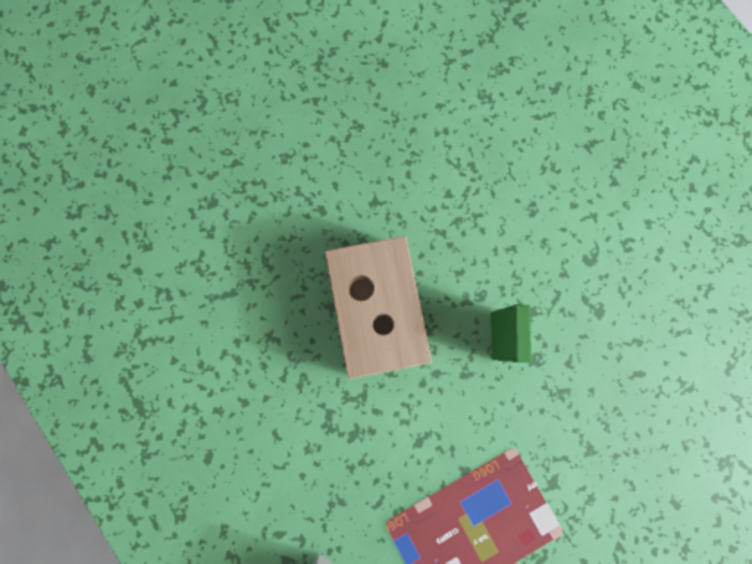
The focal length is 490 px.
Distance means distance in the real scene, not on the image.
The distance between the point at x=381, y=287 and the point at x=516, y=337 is 7.5 centimeters.
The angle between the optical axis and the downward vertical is 8°.
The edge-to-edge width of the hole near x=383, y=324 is 1.2 centimeters.
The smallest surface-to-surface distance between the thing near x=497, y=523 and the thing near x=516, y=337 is 5.0 centimeters.
